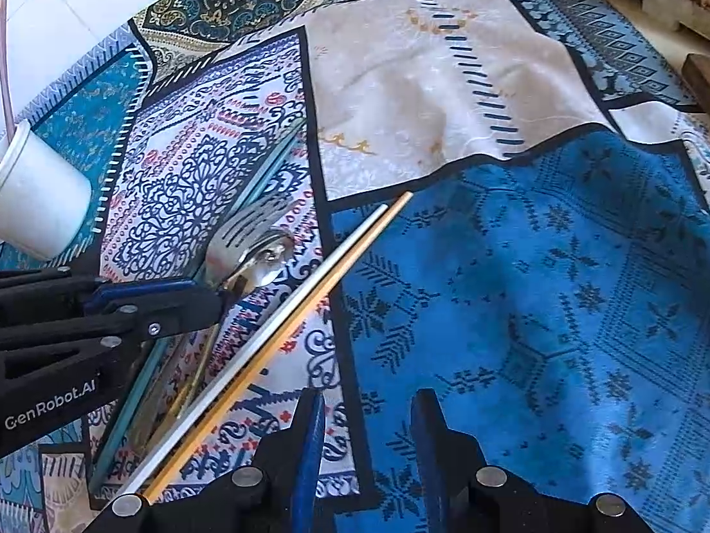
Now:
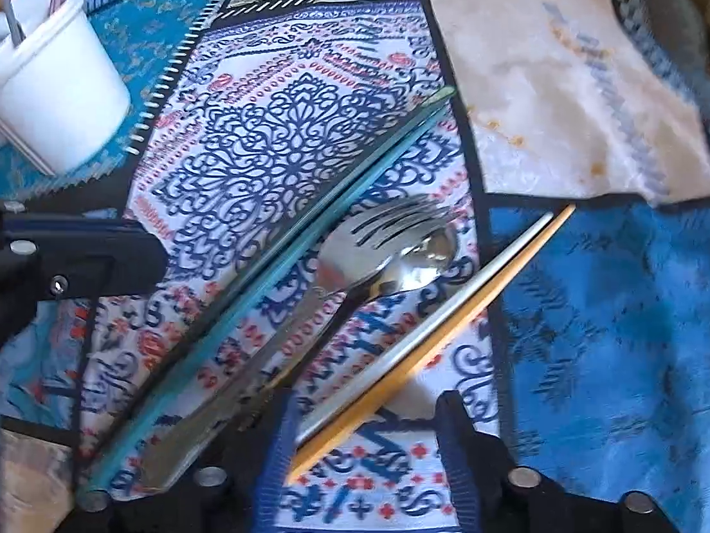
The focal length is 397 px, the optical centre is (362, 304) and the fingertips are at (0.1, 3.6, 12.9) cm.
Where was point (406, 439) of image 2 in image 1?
[276, 408]
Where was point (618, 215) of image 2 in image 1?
[451, 183]
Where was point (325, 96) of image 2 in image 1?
[218, 153]
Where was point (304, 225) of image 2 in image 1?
[199, 262]
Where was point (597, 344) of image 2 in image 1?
[430, 308]
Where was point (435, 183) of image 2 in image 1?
[288, 206]
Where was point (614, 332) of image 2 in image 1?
[449, 294]
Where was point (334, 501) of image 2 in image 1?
[236, 460]
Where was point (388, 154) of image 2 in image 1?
[253, 190]
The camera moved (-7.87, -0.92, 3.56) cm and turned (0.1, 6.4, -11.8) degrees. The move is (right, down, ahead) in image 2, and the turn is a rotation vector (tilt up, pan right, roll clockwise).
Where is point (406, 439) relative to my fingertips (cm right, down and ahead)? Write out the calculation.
Match in image 1: (276, 408)
Lens distortion: small
Corrected for the turn = (276, 408) rotated by (-0.1, -6.4, 11.8) degrees = (208, 387)
Shift in x = 208 - 406 = -198 px
Pixels from centre = 208 - 362 = -154 px
Depth = (focal length * move right - pixels from centre * move ahead) / shift = (397 * (-7.87) - (-154) * 3.56) / (-198) = (-3124.39 - (-548.24)) / (-198) = -2576.15 / (-198) = 13.0 cm
Right of the camera: about 1.5 cm
Down from the camera: about 4.6 cm
Offset = (right, down, depth) - fingertips = (1.5, 4.6, 13.0) - (0.1, 3.6, 12.9) = (1.4, 1.0, 0.1) cm
Would closing now pinch that exact spot? yes
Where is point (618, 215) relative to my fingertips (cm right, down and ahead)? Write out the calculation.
Match in image 1: (451, 183)
Lens distortion: too large to triangulate
Depth: about 14.3 cm
Right of the camera: about 11.1 cm
Down from the camera: about -3.9 cm
Offset = (right, down, depth) - fingertips = (11.1, -3.9, 14.3) - (0.1, 3.6, 12.9) = (11.0, -7.5, 1.4) cm
Would closing now pinch that exact spot? no
